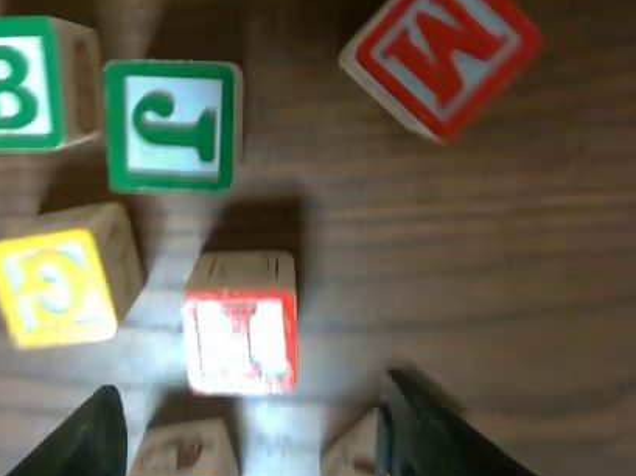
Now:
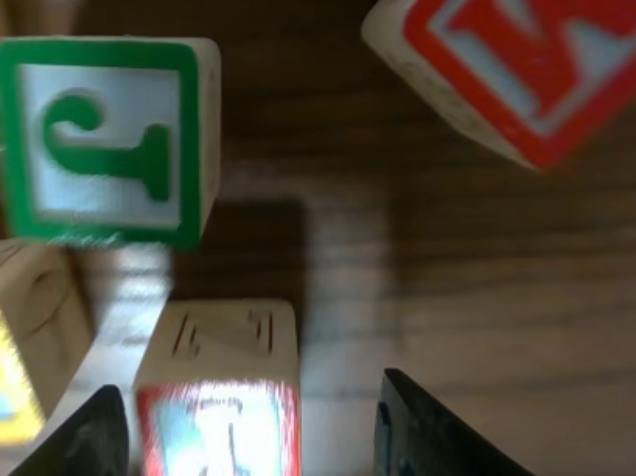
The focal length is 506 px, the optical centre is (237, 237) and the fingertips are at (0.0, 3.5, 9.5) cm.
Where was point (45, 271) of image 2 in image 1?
[118, 224]
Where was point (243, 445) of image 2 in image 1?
[257, 341]
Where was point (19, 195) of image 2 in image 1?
[117, 157]
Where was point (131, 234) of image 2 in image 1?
[187, 184]
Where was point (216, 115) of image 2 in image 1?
[240, 113]
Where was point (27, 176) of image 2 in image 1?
[124, 145]
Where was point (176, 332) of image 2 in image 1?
[209, 266]
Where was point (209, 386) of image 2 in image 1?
[232, 297]
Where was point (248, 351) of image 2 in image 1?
[261, 275]
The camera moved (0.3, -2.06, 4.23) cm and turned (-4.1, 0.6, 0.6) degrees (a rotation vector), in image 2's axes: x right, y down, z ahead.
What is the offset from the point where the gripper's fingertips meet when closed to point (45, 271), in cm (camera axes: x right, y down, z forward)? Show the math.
Match in image 1: (118, 224)
Lens distortion: small
With the camera's turn undone = (118, 224) rotated by (4.1, -0.6, -0.6) degrees = (112, 189)
Disparity in y = 189 - 271 = -82 px
Pixels from centre = 189 - 237 = -48 px
Depth = (focal length · move down - pixels from centre · move ahead) / disparity = (506 · (-2.06) - (-48) · 4.23) / (-82) = (-1042.36 - (-203.04)) / (-82) = -839.32 / (-82) = 10.2 cm
Right of the camera = (x - centre x) · depth / focal length = (45 - 237) · 10.2 / 506 = -3.9 cm
Down from the camera = (y - centre y) · depth / focal length = (271 - 237) · 10.2 / 506 = 0.7 cm
Offset = (right, down, depth) - fingertips = (-3.9, 0.7, 10.2) - (0.0, 3.5, 9.5) = (-3.9, -2.8, 0.7) cm
Between the fingers? no
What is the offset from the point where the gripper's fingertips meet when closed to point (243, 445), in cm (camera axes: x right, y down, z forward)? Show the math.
Match in image 1: (257, 341)
Lens distortion: small
With the camera's turn undone = (257, 341) rotated by (4.1, -0.6, -0.6) degrees = (252, 304)
Disparity in y = 304 - 445 = -141 px
Pixels from centre = 304 - 237 = 67 px
Depth = (focal length · move down - pixels from centre · move ahead) / disparity = (506 · (-2.06) - 67 · 4.23) / (-141) = (-1042.36 - 283.41) / (-141) = -1325.77 / (-141) = 9.4 cm
Right of the camera = (x - centre x) · depth / focal length = (243 - 237) · 9.4 / 506 = 0.1 cm
Down from the camera = (y - centre y) · depth / focal length = (445 - 237) · 9.4 / 506 = 3.9 cm
Offset = (right, down, depth) - fingertips = (0.1, 3.9, 9.4) - (0.0, 3.5, 9.5) = (0.1, 0.4, -0.1) cm
Between the fingers? yes
